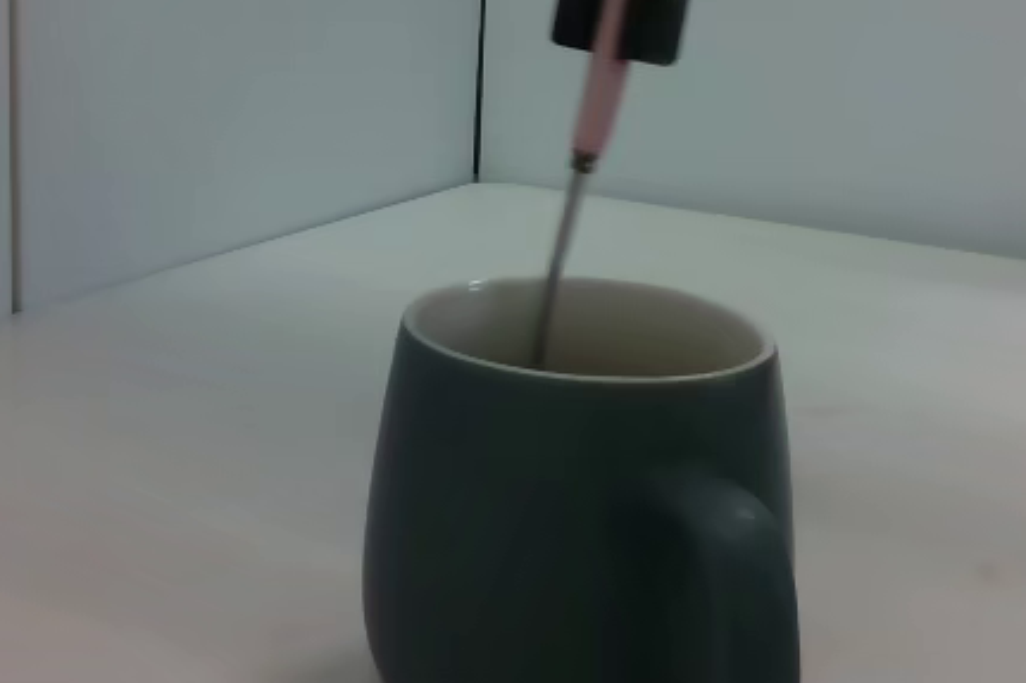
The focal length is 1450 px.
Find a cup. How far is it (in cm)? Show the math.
Location: (570, 517)
Edge pixels: (370, 492), (789, 492)
Apparent span = 789 - 370 = 419 px
True span: about 8.4 cm
Distance from the camera = focal length * true span / apparent span = 1450 * 8.4 / 419 = 29.1 cm
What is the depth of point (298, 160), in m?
0.790
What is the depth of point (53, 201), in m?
0.630
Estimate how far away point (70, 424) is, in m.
0.497
